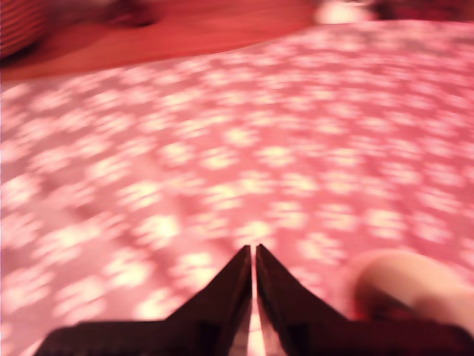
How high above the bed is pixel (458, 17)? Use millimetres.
Pixel (458, 17) is 52 mm above the bed.

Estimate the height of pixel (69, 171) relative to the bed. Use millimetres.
Measured up from the bed, pixel (69, 171) is at 0 mm.

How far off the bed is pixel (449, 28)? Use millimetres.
Measured up from the bed, pixel (449, 28) is at 41 mm.

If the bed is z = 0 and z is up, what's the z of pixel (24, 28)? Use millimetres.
Pixel (24, 28) is 24 mm above the bed.

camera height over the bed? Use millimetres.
The camera is 245 mm above the bed.

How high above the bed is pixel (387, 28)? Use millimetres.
Pixel (387, 28) is 24 mm above the bed.

